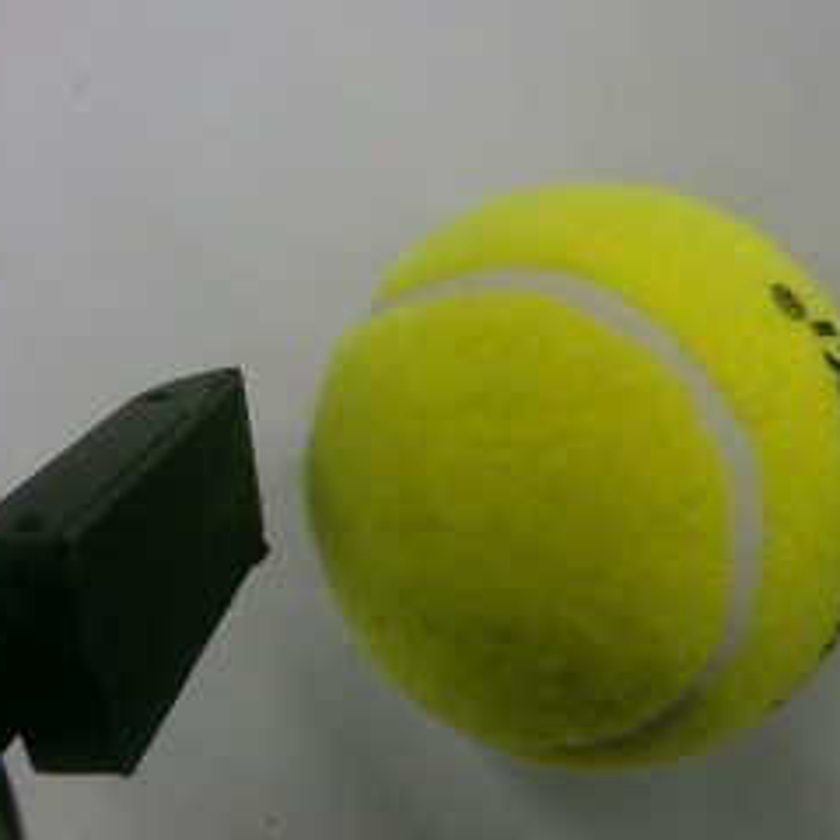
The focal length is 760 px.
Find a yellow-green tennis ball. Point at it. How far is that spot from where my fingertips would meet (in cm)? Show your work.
Where the fingertips would meet: at (584, 463), depth ≈ 11.2 cm
Yellow-green tennis ball: at (600, 460), depth ≈ 6.7 cm
Forward = object depth - fingertip depth = 6.7 - 11.2 = -4.5 cm
Right of the fingertips ≈ -0.2 cm
Down from the fingertips ≈ -0.3 cm
Total distance = √(forward² + right² + down²) = √((-4.5)² + (-0.2)² + (-0.3)²) = 4.5 cm
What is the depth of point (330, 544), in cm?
8.1
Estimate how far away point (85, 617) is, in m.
0.062
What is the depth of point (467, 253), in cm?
7.6
